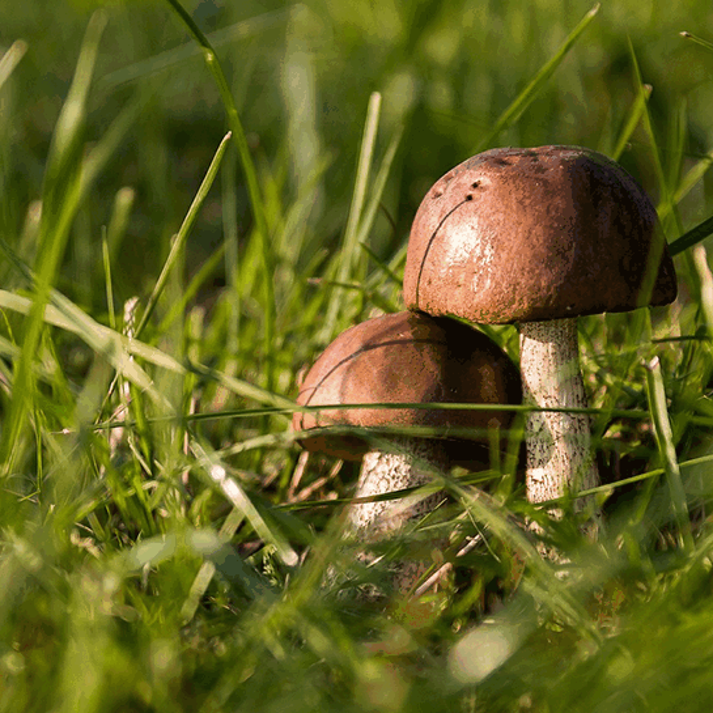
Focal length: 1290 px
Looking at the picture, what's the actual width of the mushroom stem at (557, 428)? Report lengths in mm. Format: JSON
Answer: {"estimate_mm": 15}
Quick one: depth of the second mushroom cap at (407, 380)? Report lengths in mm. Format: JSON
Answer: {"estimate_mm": 337}
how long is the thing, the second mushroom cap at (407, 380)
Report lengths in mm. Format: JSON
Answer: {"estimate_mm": 57}
